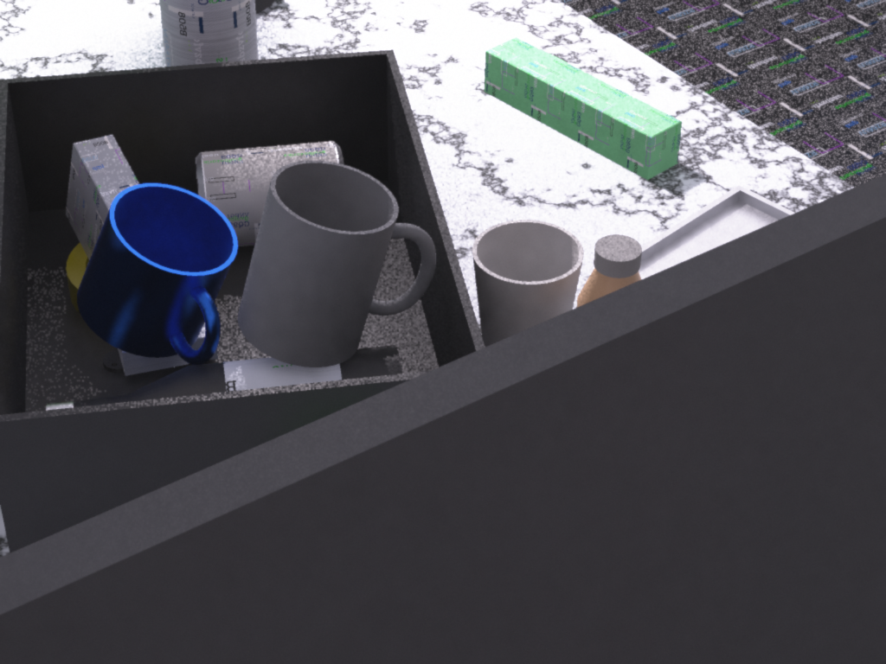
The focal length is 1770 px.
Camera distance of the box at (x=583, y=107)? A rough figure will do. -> 1.5 metres
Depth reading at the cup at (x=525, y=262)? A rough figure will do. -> 1.2 metres
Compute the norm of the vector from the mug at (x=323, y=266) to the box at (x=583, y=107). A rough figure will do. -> 0.4 metres
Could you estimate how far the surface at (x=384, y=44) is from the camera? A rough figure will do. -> 1.6 metres
